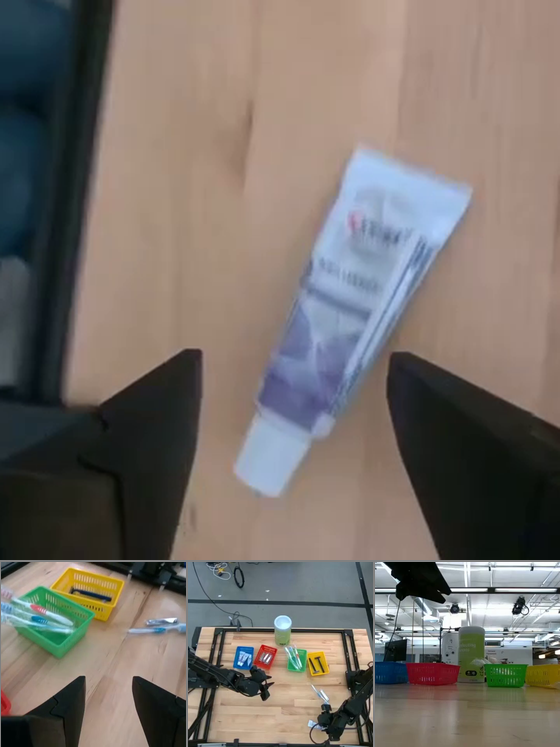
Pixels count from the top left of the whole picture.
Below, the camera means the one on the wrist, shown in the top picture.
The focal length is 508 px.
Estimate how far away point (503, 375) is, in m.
0.140
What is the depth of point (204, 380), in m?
0.160
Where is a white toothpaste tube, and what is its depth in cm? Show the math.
Position in the image: (347, 318)
Endpoints: (278, 495), (413, 170)
Apparent size = sqrt((413 - 278)**2 + (495 - 170)**2) = 352 px
True size ~ 9.9 cm
Depth = focal length * true size / apparent size = 508 * 9.9 / 352 = 14.3 cm
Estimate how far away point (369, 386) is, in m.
0.148
